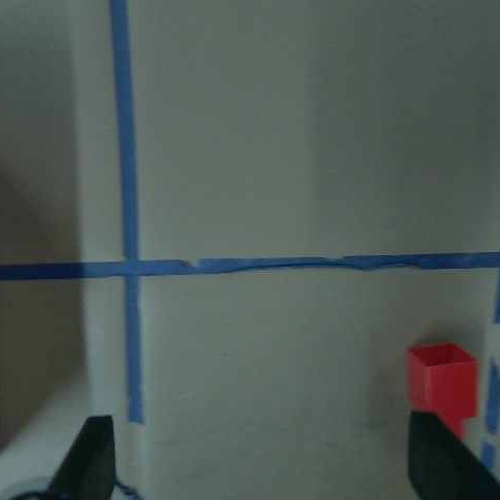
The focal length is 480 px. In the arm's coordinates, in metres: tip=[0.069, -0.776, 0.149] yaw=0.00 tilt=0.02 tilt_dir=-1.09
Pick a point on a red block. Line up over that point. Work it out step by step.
Red block: at (442, 369)
Where the gripper would land: (240, 316)
Error right in the picture: about 0.116 m
Error up in the picture: about -0.027 m
Picture right, in the arm's axes = (cos(yaw), sin(yaw)) = (cos(0.00), sin(0.00)) = (1.000, 0.000)
Picture up, in the arm's axes = (-sin(yaw), cos(yaw)) = (0.000, 1.000)
Move = error right * picture right + error up * picture up = 0.116 * (1.000, 0.000) + (-0.027) * (0.000, 1.000) = (0.116, -0.027) m
New position = tip + move = (0.069, -0.776) + (0.116, -0.027) = (0.185, -0.803) m
Distance to move = sqrt(0.116^2 + (-0.027)^2) = 0.119 m
Lined up to begin with (within 0.02 m)? 0.119 >= 0.02, so no
